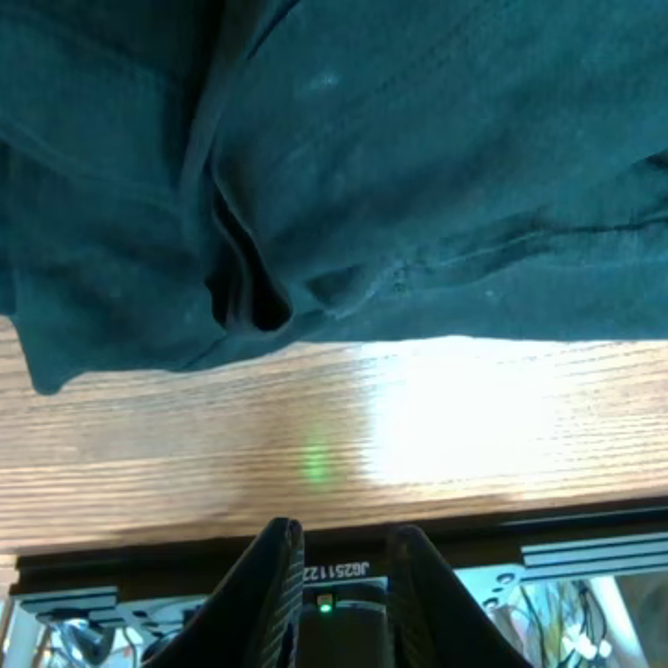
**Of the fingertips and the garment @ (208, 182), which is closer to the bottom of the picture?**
The fingertips are closer to the bottom edge than the garment @ (208, 182).

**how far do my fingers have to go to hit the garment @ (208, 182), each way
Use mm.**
Roughly 31mm left, 44mm up and 66mm forward.

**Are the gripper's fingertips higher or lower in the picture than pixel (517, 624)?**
The gripper's fingertips are higher in the picture.

